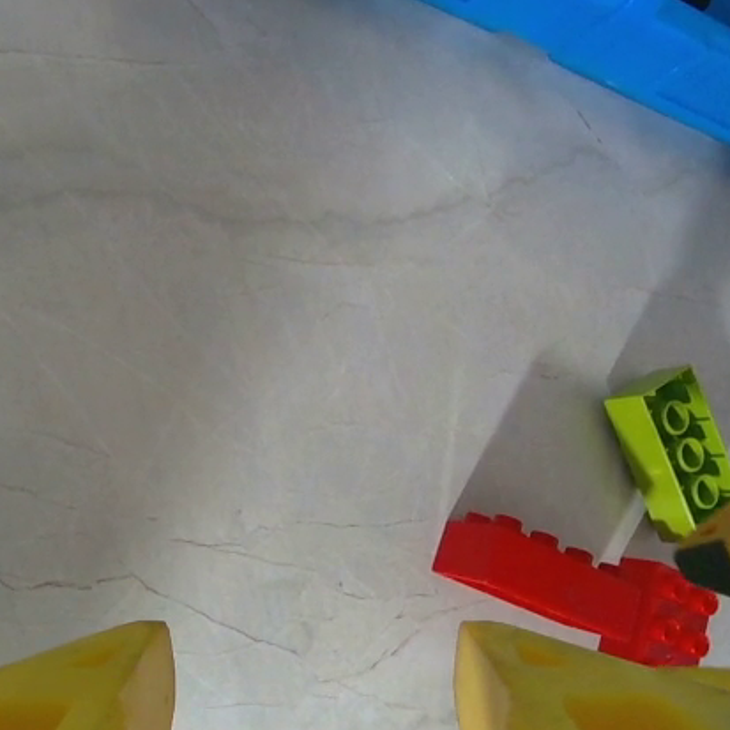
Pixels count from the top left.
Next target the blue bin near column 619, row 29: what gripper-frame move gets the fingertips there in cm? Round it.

Right: 11 cm; up: 8 cm; forward: 20 cm

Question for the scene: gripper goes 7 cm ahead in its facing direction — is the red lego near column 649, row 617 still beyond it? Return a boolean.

True

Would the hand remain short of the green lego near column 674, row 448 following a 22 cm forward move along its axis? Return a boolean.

False

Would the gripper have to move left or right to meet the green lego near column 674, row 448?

Right

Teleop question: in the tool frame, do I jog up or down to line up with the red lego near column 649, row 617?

Down

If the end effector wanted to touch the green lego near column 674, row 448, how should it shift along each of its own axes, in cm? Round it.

Right: 14 cm; down: 6 cm; forward: 16 cm

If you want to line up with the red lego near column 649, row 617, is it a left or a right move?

Right

